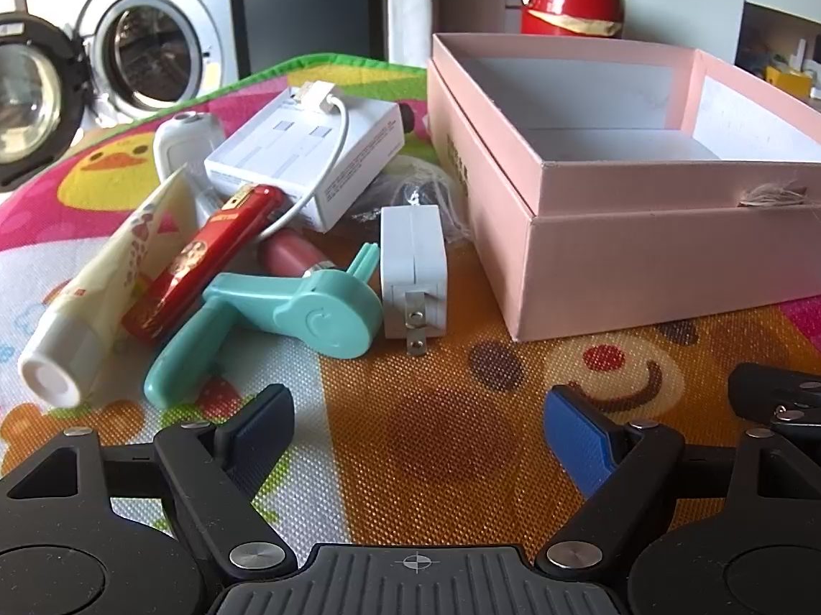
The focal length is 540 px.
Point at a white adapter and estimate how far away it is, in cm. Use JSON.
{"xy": [415, 279], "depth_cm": 17.0}
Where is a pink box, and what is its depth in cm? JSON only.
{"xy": [658, 225], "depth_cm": 16.6}
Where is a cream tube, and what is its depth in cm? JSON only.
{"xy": [60, 364], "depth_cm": 14.1}
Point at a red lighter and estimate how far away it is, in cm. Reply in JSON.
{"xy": [243, 215], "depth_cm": 20.7}
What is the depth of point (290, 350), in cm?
18.7
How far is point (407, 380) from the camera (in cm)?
17.6
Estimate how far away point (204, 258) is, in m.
0.19
